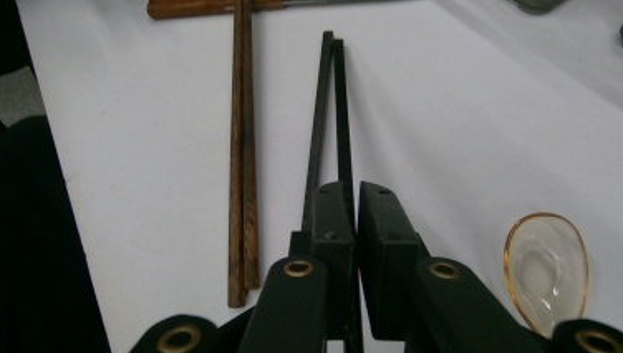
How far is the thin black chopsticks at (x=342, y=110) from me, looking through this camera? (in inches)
7.1
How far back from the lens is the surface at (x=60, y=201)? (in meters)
0.264
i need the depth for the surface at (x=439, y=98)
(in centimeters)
18.1
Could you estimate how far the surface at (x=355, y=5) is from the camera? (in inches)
9.0
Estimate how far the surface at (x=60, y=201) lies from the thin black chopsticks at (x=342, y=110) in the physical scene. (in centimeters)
22.2
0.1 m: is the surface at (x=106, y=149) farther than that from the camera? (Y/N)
Y
